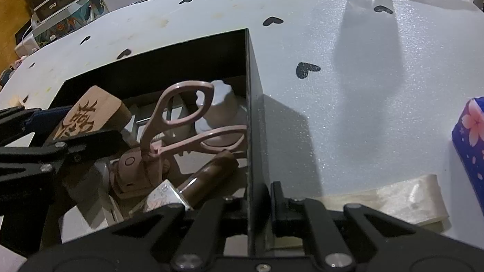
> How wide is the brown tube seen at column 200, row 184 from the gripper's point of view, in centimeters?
1.6 centimeters.
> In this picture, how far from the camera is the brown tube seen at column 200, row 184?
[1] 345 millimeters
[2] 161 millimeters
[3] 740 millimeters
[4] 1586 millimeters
2
